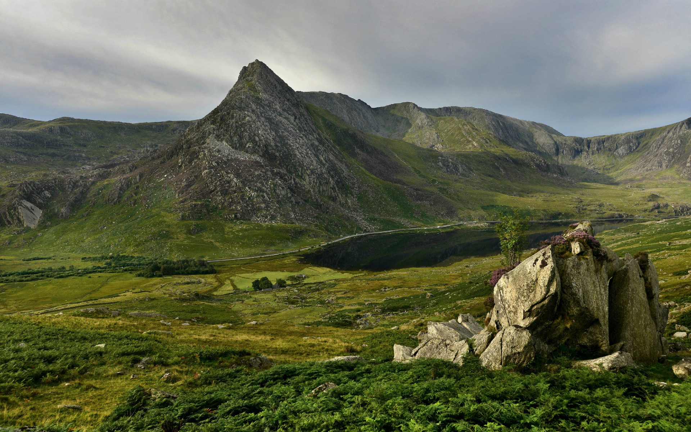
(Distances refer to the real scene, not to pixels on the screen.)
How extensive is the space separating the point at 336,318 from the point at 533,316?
43.1 metres

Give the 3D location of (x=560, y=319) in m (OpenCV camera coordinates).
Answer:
(15.76, 7.57, 19.81)

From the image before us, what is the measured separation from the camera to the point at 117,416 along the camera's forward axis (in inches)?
595

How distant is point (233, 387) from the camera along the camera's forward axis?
742 inches

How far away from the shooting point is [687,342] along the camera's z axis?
2236 centimetres

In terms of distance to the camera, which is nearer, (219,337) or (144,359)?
(144,359)

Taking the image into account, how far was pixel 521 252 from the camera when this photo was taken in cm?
5738

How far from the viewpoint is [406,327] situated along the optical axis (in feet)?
133

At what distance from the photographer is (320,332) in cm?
4422

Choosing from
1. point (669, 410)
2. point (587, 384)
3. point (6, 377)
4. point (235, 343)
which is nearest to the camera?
point (669, 410)

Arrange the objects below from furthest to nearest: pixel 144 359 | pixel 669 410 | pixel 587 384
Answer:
pixel 144 359 > pixel 587 384 > pixel 669 410

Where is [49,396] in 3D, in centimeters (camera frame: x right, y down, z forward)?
(-1878, 1149, 1720)

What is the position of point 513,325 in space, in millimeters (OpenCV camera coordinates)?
(12194, 7969, 19625)

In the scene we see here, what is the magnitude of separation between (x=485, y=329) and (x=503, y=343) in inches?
323

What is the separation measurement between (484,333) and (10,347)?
129ft

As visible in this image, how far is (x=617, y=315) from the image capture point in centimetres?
2072

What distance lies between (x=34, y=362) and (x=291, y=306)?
187 ft

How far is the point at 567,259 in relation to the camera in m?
20.7

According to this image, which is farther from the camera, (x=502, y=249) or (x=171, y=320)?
(x=502, y=249)

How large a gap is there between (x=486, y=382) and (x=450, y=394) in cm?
268

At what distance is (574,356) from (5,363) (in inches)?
1585

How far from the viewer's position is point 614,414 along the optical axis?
10.9m

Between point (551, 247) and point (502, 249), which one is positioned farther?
point (502, 249)
